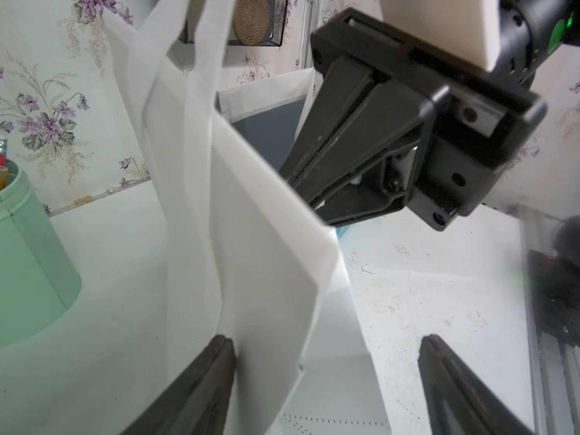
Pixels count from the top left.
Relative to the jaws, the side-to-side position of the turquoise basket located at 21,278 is 30.3 cm to the left.
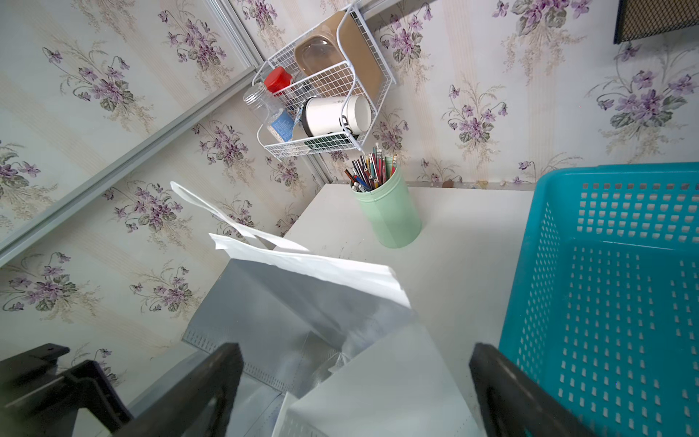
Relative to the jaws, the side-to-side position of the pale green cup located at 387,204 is 6.3 cm to the right.
